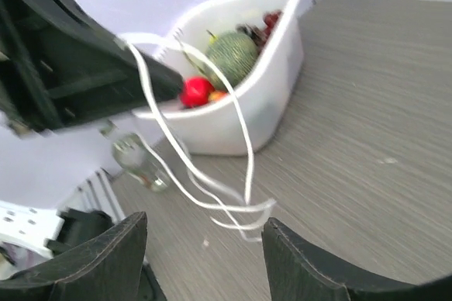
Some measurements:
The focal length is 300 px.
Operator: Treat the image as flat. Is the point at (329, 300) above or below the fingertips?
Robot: below
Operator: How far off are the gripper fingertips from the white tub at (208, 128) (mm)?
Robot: 351 millimeters
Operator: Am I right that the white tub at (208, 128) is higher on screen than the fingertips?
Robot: yes
